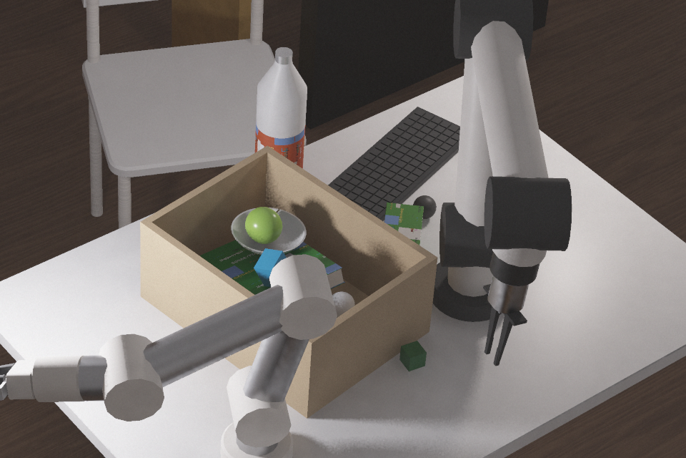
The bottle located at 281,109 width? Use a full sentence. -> The bottle located at 281,109 is approximately 0.3 ft in width.
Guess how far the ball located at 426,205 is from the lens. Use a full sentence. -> Relative to the camera, the ball located at 426,205 sits at a depth of 13.2 ft.
